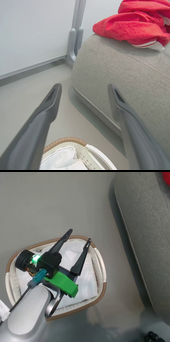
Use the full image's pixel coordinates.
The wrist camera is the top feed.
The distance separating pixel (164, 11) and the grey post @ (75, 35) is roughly 448 millimetres.
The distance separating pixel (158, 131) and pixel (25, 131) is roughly 330 millimetres.
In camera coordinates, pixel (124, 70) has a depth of 306 millimetres.
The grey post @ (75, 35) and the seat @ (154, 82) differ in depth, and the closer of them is the seat.
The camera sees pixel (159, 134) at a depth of 293 millimetres.
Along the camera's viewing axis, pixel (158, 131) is 291 millimetres out.
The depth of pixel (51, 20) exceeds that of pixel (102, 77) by 140 millimetres.
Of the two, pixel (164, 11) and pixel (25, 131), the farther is pixel (164, 11).
